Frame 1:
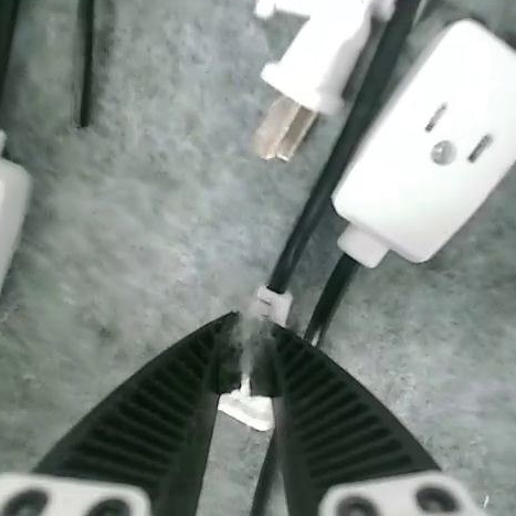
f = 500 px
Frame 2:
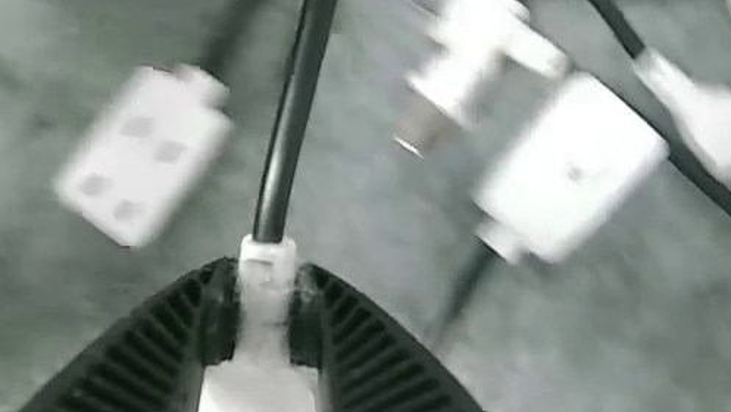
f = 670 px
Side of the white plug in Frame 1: right.
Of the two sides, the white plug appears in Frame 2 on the left.
